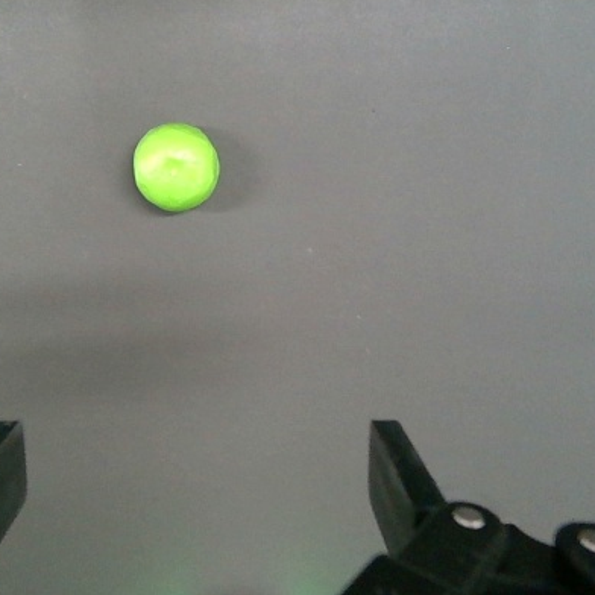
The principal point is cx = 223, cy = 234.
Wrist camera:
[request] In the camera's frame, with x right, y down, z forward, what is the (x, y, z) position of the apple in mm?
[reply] (-39, -56, 490)
